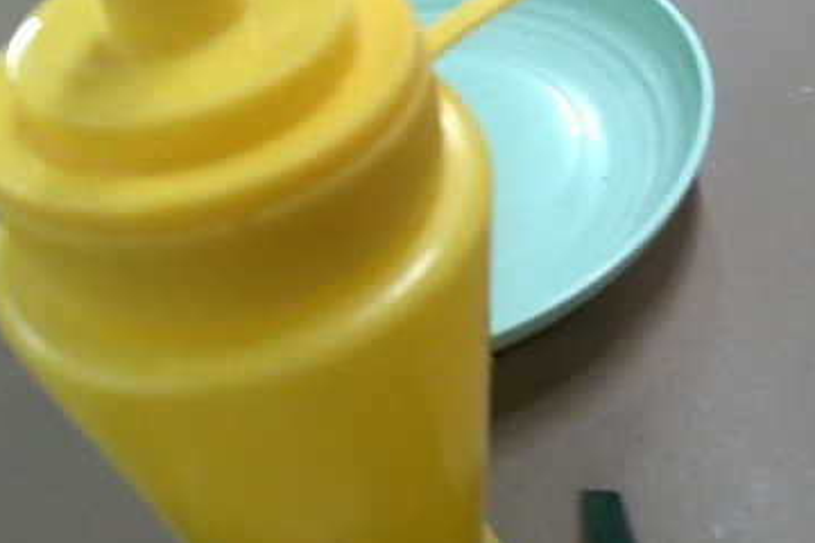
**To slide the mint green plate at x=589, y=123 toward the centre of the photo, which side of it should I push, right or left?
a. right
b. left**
a.

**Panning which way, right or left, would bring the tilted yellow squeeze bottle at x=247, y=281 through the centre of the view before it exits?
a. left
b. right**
a.

